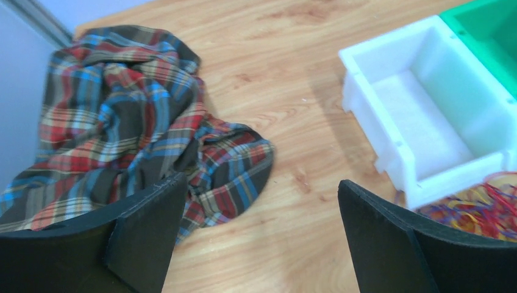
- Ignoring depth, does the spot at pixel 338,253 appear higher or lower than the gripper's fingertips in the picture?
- In the picture, the spot at pixel 338,253 appears lower than the gripper's fingertips.
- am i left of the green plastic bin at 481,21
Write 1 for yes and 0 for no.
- 1
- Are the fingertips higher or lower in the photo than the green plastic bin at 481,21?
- The fingertips are lower in the photo.
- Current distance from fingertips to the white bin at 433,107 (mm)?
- I'd put it at 295 millimetres.
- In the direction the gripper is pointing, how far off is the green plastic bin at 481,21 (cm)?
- Approx. 24.4 centimetres.
